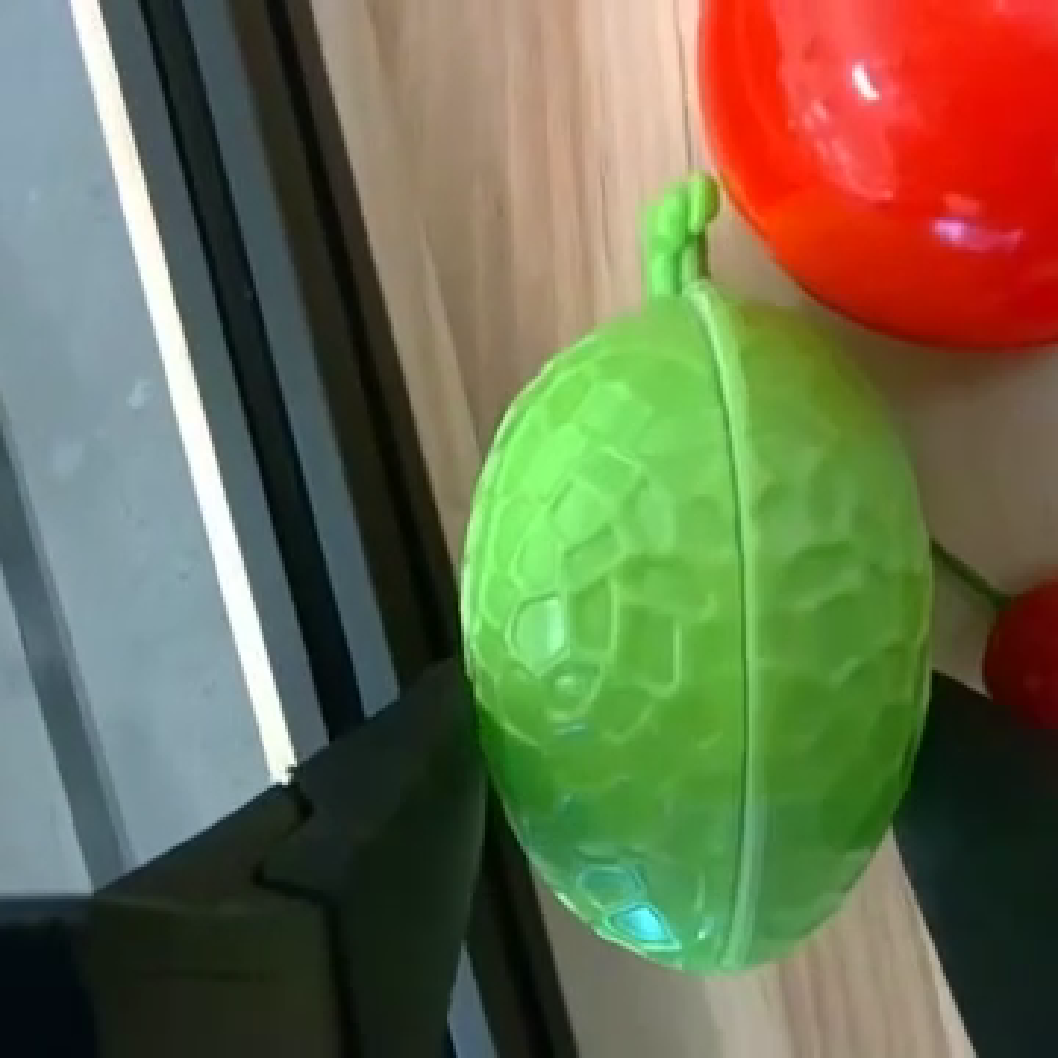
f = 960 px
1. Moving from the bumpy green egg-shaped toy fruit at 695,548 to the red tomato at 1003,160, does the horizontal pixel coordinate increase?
yes
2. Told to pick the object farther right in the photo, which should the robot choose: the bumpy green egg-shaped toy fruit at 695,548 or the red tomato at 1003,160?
the red tomato
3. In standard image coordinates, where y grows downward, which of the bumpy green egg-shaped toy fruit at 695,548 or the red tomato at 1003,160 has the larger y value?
the bumpy green egg-shaped toy fruit
